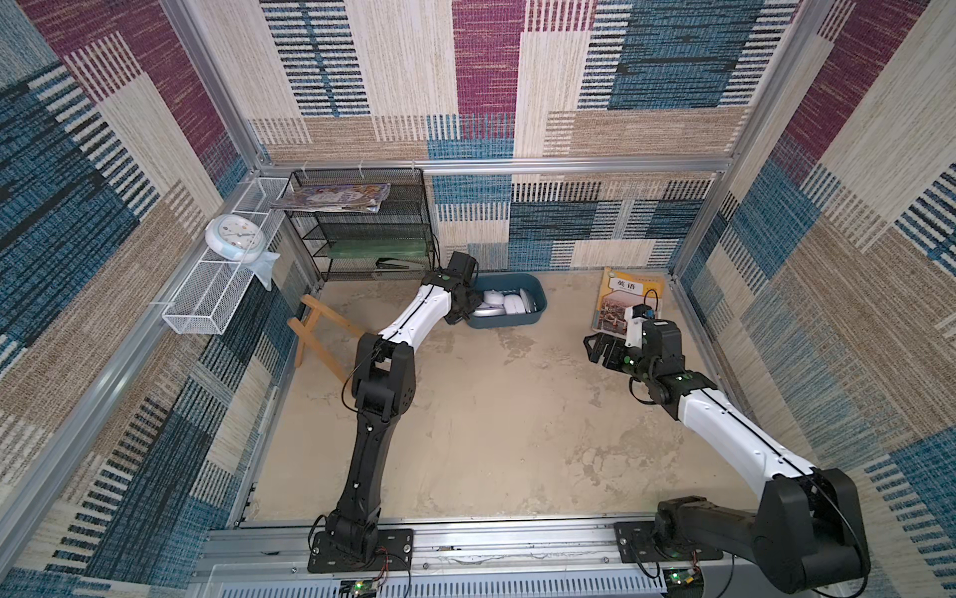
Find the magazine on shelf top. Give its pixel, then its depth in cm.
(332, 195), 91.8 cm
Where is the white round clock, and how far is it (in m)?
(236, 236), 0.762 m
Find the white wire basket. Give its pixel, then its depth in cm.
(241, 235), 76.7 cm
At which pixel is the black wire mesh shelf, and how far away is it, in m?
(394, 242), 1.138 m
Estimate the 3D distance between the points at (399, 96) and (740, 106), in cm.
77.6
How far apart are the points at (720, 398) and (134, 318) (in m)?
0.938
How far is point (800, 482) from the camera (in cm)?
43.8
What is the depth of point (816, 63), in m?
0.738
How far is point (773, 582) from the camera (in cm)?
43.6
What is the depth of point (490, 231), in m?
1.149
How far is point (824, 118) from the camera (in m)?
0.719
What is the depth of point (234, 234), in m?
0.761
